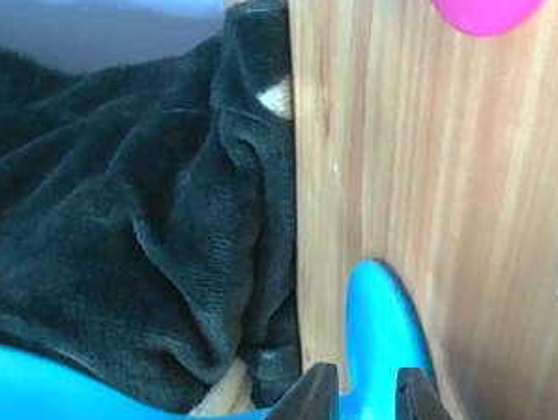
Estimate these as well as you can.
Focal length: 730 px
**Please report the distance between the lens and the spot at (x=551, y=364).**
10.3 cm

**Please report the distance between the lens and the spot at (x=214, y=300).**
30.8 cm

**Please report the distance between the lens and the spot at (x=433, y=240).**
14.8 cm

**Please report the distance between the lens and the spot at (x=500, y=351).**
12.0 cm

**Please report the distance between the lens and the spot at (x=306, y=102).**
26.3 cm

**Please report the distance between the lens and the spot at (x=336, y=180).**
23.0 cm

